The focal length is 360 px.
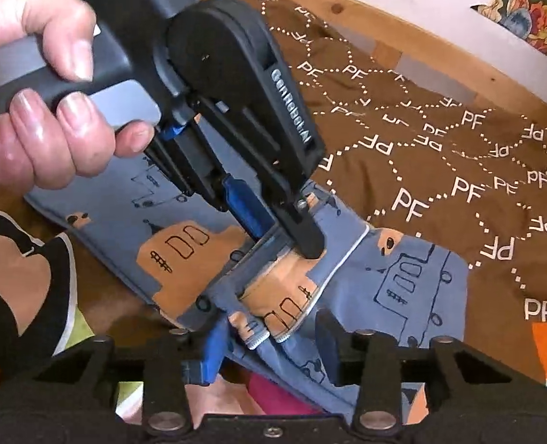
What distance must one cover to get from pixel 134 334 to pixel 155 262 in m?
0.042

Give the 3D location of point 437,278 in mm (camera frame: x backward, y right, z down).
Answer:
(-216, 107, 37)

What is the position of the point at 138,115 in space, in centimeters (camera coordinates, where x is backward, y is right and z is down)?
(-13.9, -5.7, -4.5)

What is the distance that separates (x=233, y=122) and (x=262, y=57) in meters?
0.036

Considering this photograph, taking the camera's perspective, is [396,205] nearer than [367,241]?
No

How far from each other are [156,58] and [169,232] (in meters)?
0.104

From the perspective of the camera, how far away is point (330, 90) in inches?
18.00

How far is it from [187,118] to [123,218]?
83 mm

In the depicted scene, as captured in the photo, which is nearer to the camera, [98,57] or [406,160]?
[98,57]

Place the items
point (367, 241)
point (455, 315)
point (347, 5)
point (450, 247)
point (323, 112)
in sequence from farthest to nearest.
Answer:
point (347, 5), point (323, 112), point (450, 247), point (367, 241), point (455, 315)

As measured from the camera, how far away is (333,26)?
53.5cm

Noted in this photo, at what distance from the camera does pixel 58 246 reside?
161mm

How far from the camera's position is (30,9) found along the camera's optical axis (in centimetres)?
9.3

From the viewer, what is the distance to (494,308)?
24.0 centimetres

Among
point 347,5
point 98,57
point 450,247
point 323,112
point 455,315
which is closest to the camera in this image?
point 98,57

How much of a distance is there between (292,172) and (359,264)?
93 mm

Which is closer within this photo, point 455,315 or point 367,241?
point 455,315

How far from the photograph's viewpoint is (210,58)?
120mm

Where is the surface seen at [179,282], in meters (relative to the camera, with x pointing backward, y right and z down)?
(-0.178, -0.048, 0.031)

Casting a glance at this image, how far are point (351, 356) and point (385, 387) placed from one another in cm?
2.5

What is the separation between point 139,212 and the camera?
207mm

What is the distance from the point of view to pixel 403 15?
0.534 meters

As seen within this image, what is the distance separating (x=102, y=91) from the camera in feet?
0.402
